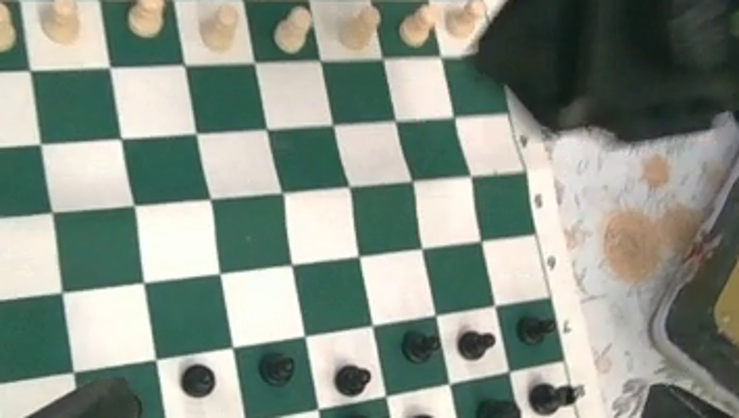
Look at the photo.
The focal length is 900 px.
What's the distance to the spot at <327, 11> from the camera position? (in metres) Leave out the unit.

0.508

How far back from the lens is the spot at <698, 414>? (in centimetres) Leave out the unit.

12.0

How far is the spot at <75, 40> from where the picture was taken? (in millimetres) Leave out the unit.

451

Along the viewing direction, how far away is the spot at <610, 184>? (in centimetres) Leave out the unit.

54.6

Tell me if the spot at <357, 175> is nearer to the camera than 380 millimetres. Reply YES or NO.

NO

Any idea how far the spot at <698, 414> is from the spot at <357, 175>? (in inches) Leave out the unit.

14.5

